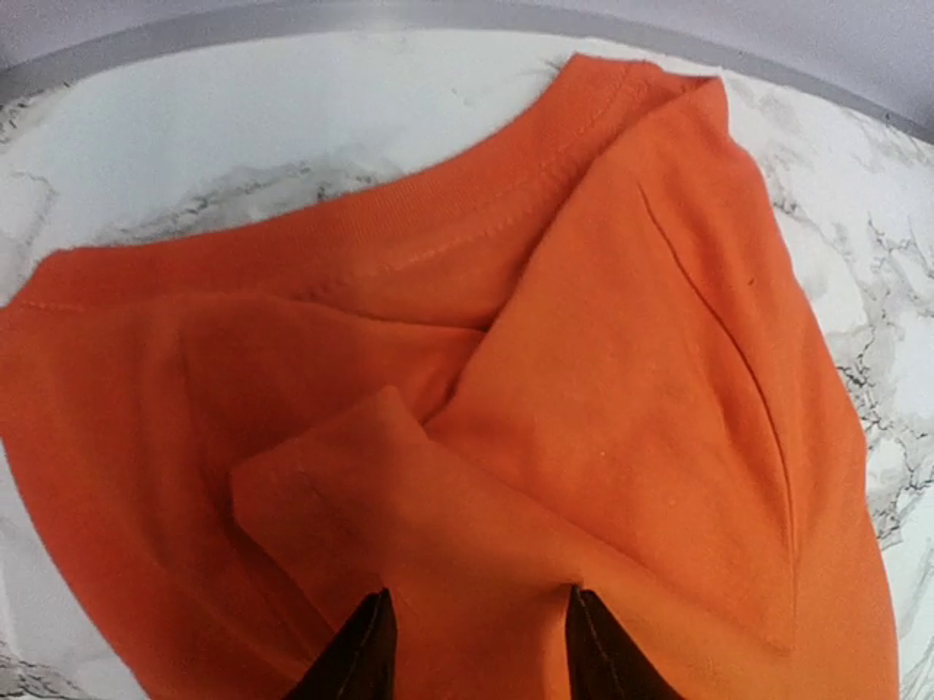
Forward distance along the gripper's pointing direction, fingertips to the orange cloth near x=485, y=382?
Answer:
0.04 metres
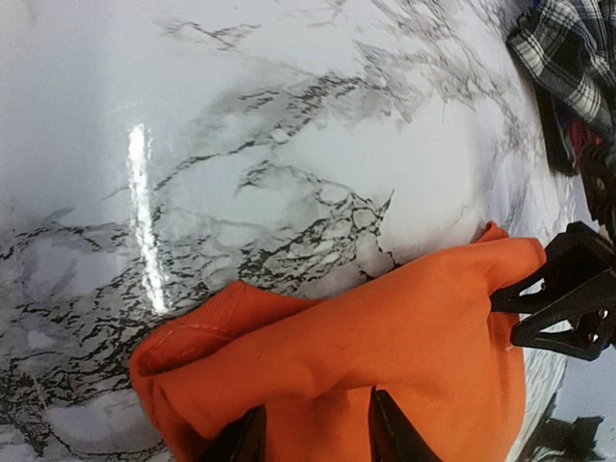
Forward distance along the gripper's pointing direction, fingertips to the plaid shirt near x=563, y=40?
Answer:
0.23 metres
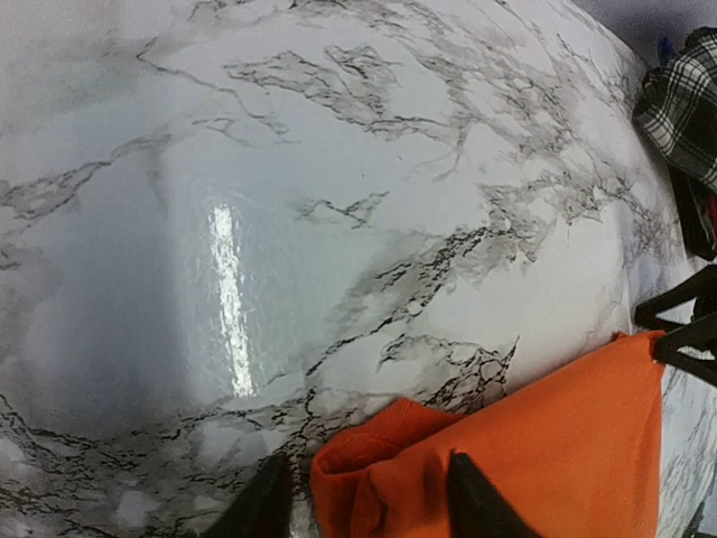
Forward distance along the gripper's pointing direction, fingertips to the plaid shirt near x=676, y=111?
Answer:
0.22 metres
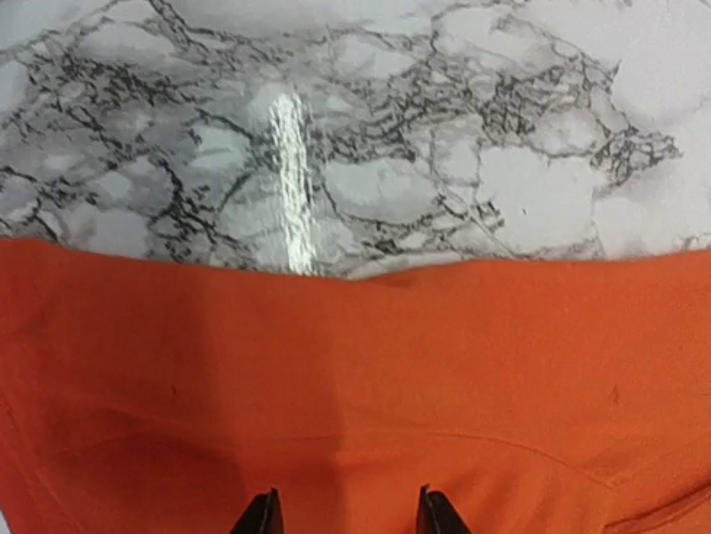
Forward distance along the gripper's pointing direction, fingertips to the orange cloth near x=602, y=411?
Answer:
0.08 metres
